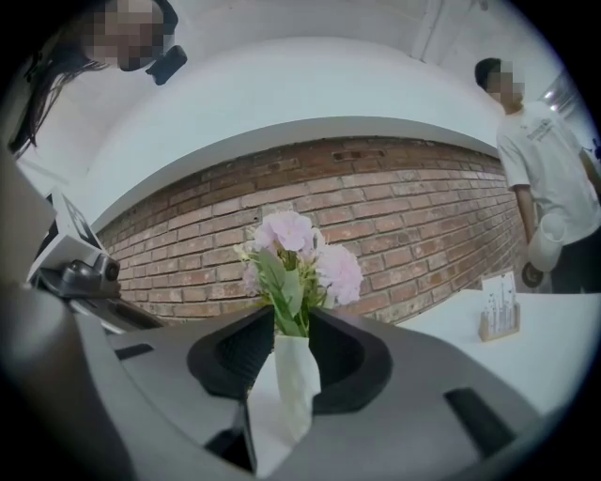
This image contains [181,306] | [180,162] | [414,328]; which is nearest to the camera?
[414,328]

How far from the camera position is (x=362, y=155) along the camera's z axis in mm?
472

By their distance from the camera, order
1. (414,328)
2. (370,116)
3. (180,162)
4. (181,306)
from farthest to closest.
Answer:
(181,306), (180,162), (370,116), (414,328)

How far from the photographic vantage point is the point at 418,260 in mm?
395

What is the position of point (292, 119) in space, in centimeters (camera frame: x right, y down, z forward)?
(-0.8, -36.6, 35.5)

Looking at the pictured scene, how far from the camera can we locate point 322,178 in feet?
1.53

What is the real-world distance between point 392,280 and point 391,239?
134 mm

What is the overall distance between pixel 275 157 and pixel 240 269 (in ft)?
1.39

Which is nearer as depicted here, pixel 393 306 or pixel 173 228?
pixel 393 306

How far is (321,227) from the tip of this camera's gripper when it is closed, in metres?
0.35

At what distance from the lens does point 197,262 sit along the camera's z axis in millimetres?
445

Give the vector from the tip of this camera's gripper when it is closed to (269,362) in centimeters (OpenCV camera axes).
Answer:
(-6.5, 30.1, 22.6)

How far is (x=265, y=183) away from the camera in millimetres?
477

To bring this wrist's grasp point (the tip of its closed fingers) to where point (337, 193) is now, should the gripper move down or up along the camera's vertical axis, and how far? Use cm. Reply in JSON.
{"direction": "up", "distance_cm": 20.8}

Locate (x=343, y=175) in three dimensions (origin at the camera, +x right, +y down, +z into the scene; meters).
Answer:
(0.171, -0.230, 0.463)

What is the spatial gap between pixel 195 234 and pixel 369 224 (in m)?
0.61

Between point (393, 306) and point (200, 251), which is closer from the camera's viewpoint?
point (393, 306)

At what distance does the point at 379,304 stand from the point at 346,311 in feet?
0.36

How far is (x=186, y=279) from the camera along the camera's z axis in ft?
1.43

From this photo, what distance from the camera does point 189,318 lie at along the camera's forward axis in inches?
16.23

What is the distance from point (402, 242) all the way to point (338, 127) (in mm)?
446

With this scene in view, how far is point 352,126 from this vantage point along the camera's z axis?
39.4 cm

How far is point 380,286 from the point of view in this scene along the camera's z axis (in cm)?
39.3

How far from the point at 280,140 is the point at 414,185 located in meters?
0.54

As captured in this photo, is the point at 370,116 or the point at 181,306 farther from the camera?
the point at 181,306

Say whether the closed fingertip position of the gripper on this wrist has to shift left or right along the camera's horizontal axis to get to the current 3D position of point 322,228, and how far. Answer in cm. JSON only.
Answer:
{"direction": "right", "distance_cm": 9.3}

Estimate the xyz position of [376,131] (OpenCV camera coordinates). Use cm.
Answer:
(30.8, -41.1, 41.9)
